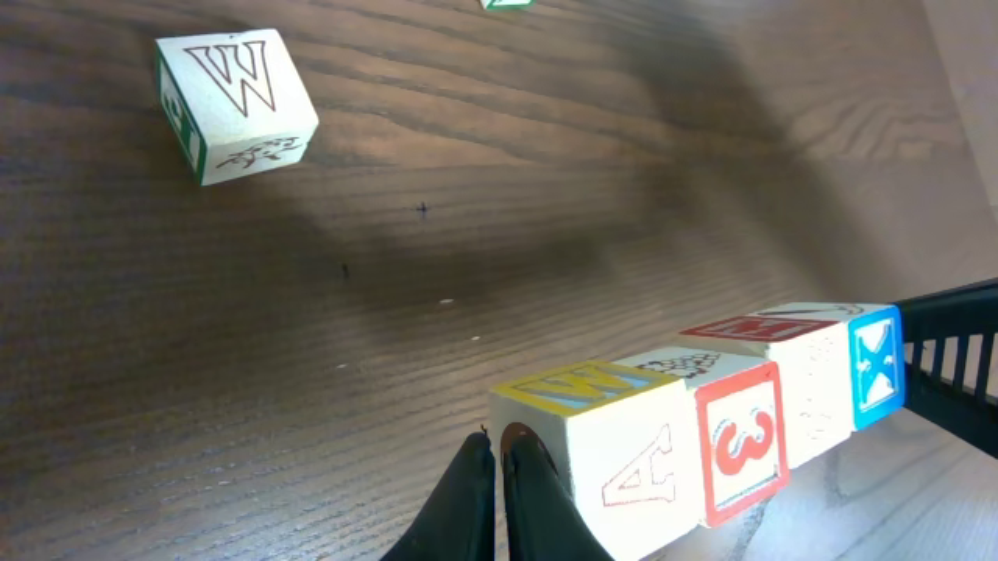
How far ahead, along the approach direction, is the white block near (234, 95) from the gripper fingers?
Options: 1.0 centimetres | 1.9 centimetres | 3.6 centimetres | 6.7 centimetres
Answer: 6.7 centimetres
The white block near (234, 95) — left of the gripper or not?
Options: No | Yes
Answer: Yes
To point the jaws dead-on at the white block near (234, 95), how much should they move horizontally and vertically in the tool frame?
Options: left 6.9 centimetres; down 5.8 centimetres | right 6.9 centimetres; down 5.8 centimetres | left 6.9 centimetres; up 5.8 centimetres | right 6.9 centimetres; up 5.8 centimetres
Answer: left 6.9 centimetres; up 5.8 centimetres
